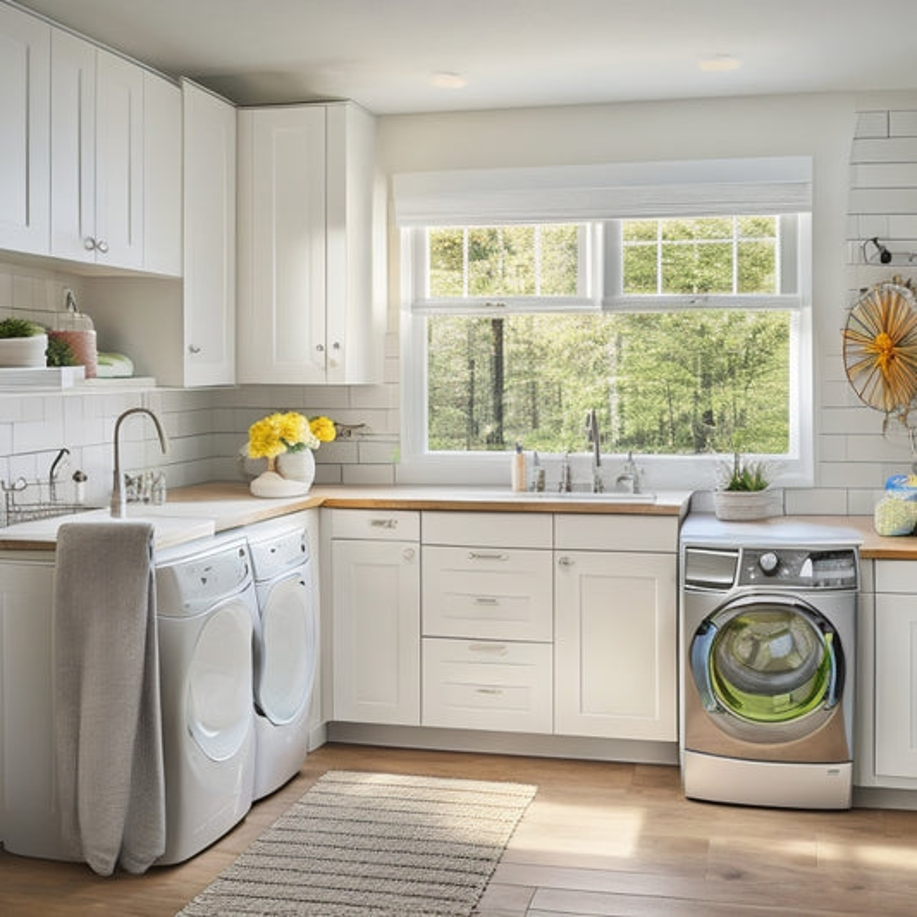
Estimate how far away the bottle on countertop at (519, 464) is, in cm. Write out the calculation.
Endpoints: (519, 443), (519, 492)
Actual span ≈ 19.3 cm
Span in the image = 492 - 443 = 49 px
Focal length ≈ 1270 px
Distance from the camera = focal length * actual span / span in the image = 1270 * 19.3 / 49 = 500.2 cm
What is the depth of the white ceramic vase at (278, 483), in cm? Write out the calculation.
Endpoints: (249, 485), (310, 485)
Actual span ≈ 22.7 cm
Span in the image = 310 - 249 = 61 px
Distance from the camera = focal length * actual span / span in the image = 1270 * 22.7 / 61 = 472.6 cm
